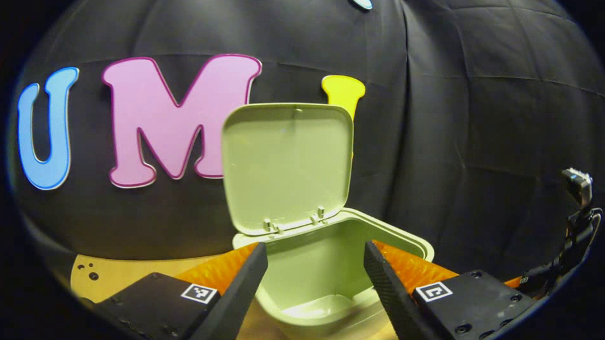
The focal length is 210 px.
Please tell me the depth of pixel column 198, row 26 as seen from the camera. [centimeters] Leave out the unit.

30

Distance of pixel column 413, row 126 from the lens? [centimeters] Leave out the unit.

51

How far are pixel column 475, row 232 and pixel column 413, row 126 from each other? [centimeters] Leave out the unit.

61

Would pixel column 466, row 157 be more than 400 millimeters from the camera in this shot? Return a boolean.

true

